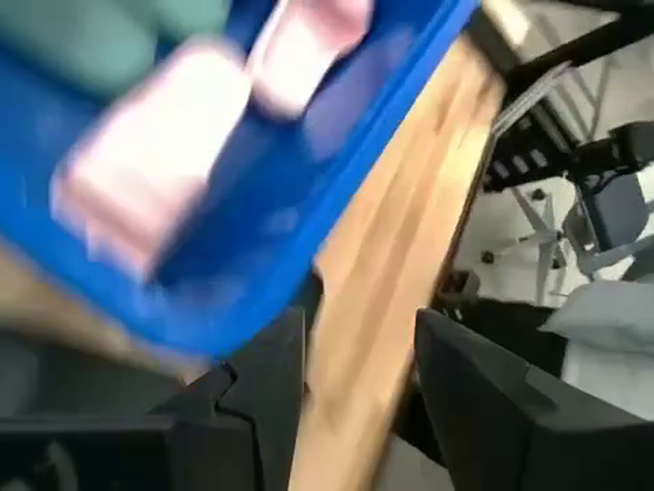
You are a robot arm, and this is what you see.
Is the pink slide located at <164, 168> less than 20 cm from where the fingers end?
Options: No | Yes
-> No
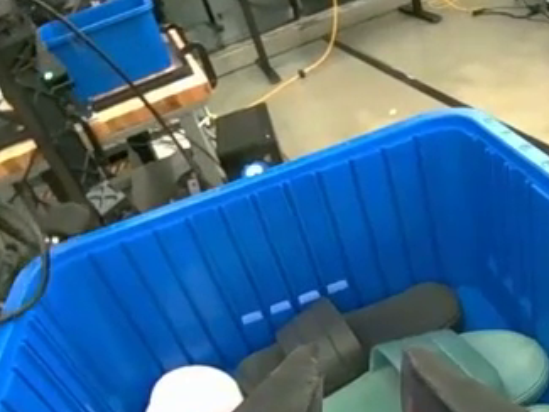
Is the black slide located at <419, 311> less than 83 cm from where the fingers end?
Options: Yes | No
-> Yes
